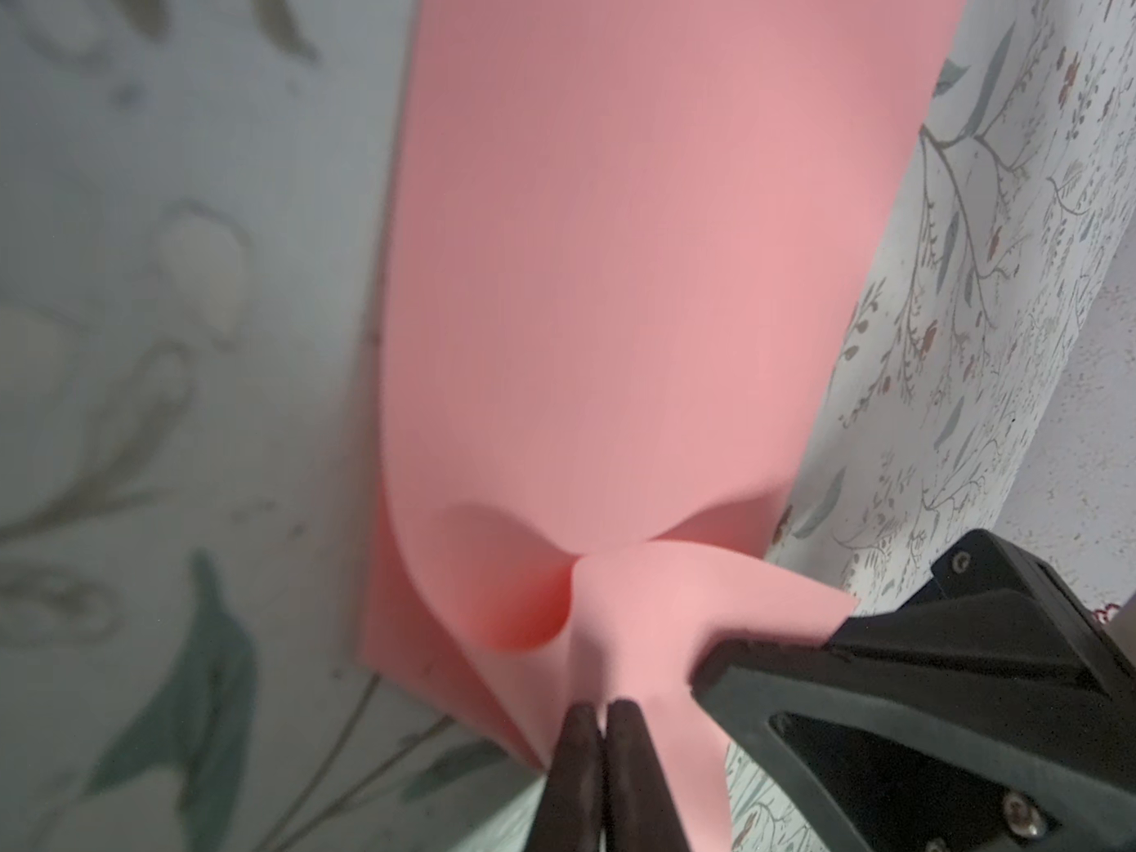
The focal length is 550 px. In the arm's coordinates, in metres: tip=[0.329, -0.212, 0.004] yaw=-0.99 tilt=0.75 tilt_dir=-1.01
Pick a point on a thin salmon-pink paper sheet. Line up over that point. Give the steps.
Thin salmon-pink paper sheet: pixel (668, 98)
Going straight down, the gripper lands at: (585, 716)
Offset right in the picture ~ 0.015 m
Offset up in the picture ~ 0.090 m
Picture right, in the arm's axes = (cos(yaw), sin(yaw)) = (cos(-0.99), sin(-0.99)) = (0.549, -0.836)
Picture up, in the arm's axes = (-sin(yaw), cos(yaw)) = (0.836, 0.549)
Move = offset right * picture right + offset up * picture up = 0.015 * (0.549, -0.836) + 0.090 * (0.836, 0.549) = (0.083, 0.037) m
New position = tip + move = (0.329, -0.212) + (0.083, 0.037) = (0.412, -0.175) m
Distance to move = sqrt(0.083**2 + 0.037**2) = 0.091 m
Already lined up (within 0.02 m)? 0.091 >= 0.02, so no
